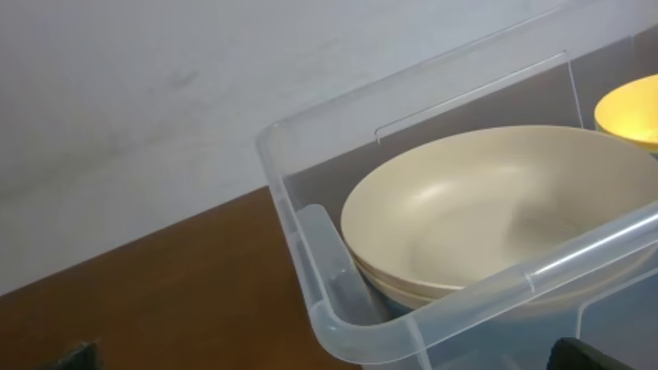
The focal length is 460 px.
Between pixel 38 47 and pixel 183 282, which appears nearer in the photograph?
pixel 183 282

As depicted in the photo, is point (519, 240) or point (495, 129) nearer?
point (519, 240)

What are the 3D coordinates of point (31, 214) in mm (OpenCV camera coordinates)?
(-393, 40, 606)

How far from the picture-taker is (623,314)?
21.3 cm

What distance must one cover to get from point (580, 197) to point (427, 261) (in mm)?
123

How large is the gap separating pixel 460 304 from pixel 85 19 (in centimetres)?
55.0

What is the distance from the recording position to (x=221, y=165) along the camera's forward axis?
24.61 inches

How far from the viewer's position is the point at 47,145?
1.893 feet

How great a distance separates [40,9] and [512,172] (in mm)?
531

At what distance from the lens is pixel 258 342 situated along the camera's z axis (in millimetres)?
367

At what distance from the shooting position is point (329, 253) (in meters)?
0.255

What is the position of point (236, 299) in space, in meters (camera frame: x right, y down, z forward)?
(-0.087, 0.108, 0.429)

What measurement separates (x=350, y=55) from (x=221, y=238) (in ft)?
0.929

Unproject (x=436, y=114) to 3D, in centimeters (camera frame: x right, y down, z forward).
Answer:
(9.6, -6.3, 41.3)

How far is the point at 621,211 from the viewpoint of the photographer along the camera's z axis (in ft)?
0.978

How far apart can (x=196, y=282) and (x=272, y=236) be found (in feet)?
0.311

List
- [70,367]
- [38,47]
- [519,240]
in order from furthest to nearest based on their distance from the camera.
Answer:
[38,47] > [519,240] > [70,367]

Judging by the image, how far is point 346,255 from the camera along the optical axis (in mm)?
258

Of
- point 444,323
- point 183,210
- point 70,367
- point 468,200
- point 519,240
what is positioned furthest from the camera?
point 183,210

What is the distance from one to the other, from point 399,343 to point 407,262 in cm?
17.8

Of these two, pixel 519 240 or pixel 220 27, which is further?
pixel 220 27

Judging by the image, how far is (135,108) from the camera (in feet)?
1.897

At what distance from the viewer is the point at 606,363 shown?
77mm
